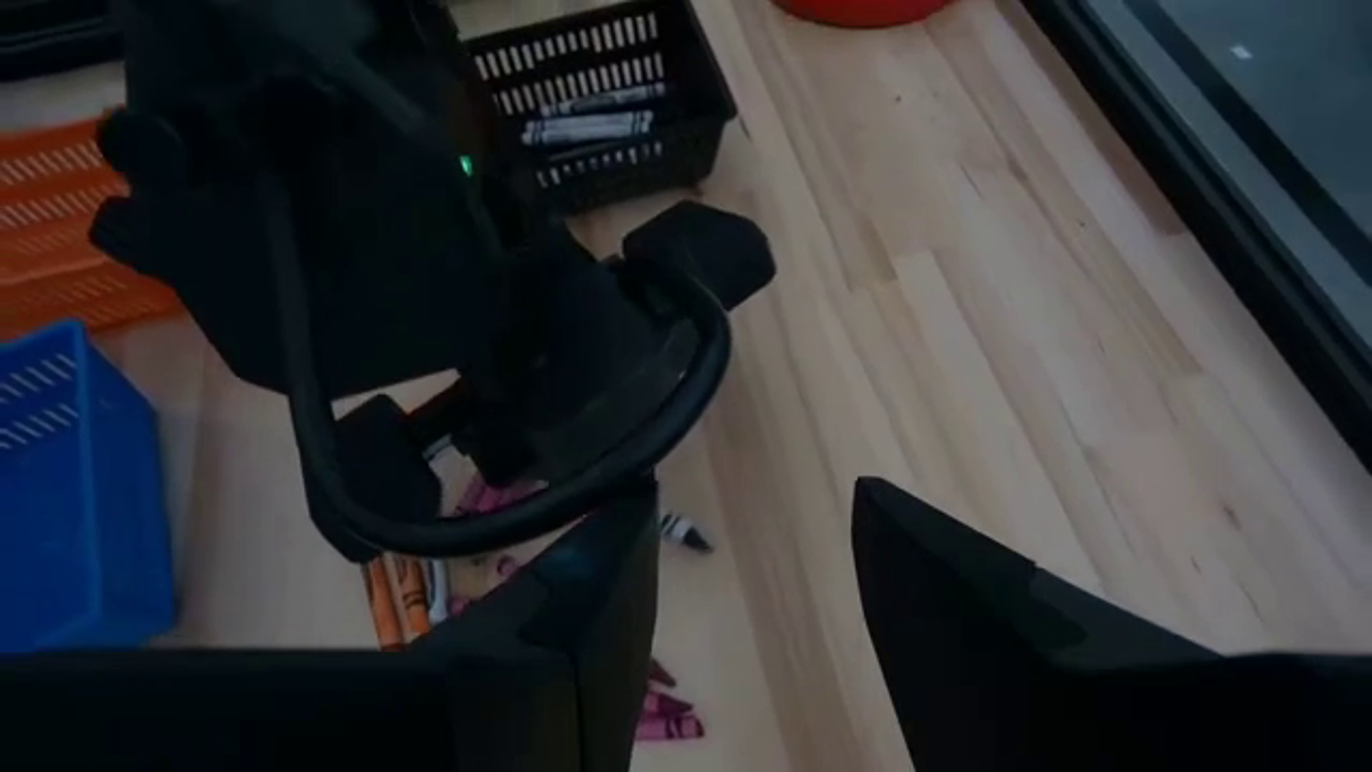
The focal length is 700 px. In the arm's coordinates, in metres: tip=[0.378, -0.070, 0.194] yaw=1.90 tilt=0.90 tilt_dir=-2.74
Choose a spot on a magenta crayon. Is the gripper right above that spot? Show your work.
Magenta crayon: pixel (665, 728)
Where the gripper would land: (762, 682)
Gap right in the image ≈ -0.038 m
Gap up in the image ≈ -0.016 m
Image right, in the arm's axes = (cos(yaw), sin(yaw)) = (cos(1.90), sin(1.90)) = (-0.323, 0.946)
Image up, in the arm's axes = (-sin(yaw), cos(yaw)) = (-0.946, -0.323)
Move = gap right × image right + gap up × image up = -0.038 × (-0.323, 0.946) + (-0.016) × (-0.946, -0.323) = (0.027, -0.031) m
Goal = tip + move = (0.378, -0.070) + (0.027, -0.031) = (0.405, -0.101) m
Length of the move = √(0.027² + (-0.031)²) = 0.041 m
Lined up (within 0.02 m)? 0.041 ≥ 0.02, so no
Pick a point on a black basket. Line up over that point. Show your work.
Black basket: pixel (616, 46)
Where the gripper would land: (762, 682)
Gap right in the image ≈ -0.070 m
Gap up in the image ≈ 0.345 m
Image right, in the arm's axes = (cos(yaw), sin(yaw)) = (cos(1.90), sin(1.90)) = (-0.323, 0.946)
Image up, in the arm's axes = (-sin(yaw), cos(yaw)) = (-0.946, -0.323)
Move = gap right × image right + gap up × image up = -0.070 × (-0.323, 0.946) + 0.345 × (-0.946, -0.323) = (-0.304, -0.178) m
Goal = tip + move = (0.378, -0.070) + (-0.304, -0.178) = (0.074, -0.248) m
Length of the move = √((-0.304)² + (-0.178)²) = 0.352 m
Already lined up (within 0.02 m)? 0.352 ≥ 0.02, so no
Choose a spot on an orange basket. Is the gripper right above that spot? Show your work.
Orange basket: pixel (65, 281)
Where the gripper would land: (762, 682)
Gap right in the image ≈ -0.337 m
Gap up in the image ≈ 0.180 m
Image right, in the arm's axes = (cos(yaw), sin(yaw)) = (cos(1.90), sin(1.90)) = (-0.323, 0.946)
Image up, in the arm's axes = (-sin(yaw), cos(yaw)) = (-0.946, -0.323)
Move = gap right × image right + gap up × image up = -0.337 × (-0.323, 0.946) + 0.180 × (-0.946, -0.323) = (-0.061, -0.377) m
Goal = tip + move = (0.378, -0.070) + (-0.061, -0.377) = (0.317, -0.447) m
Length of the move = √((-0.061)² + (-0.377)²) = 0.382 m
Lined up (within 0.02 m)? 0.382 ≥ 0.02, so no
